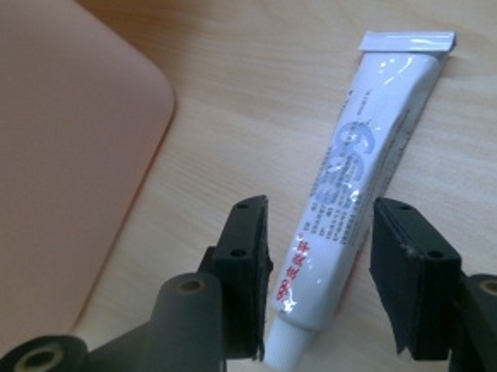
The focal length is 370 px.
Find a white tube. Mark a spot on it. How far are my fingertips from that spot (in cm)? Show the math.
Where the fingertips would meet: pixel (317, 226), depth ≈ 11.2 cm
White tube: pixel (357, 171), depth ≈ 12.7 cm
Forward = object depth − fingertip depth = 12.7 − 11.2 = 1.5 cm
Right of the fingertips ≈ 1.5 cm
Down from the fingertips ≈ -1.8 cm
Distance = √(forward² + right² + down²) = √(1.5² + 1.5² + (-1.8)²) = 2.8 cm
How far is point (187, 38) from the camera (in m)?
0.187
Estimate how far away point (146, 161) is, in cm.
17.7
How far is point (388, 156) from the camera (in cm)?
13.1
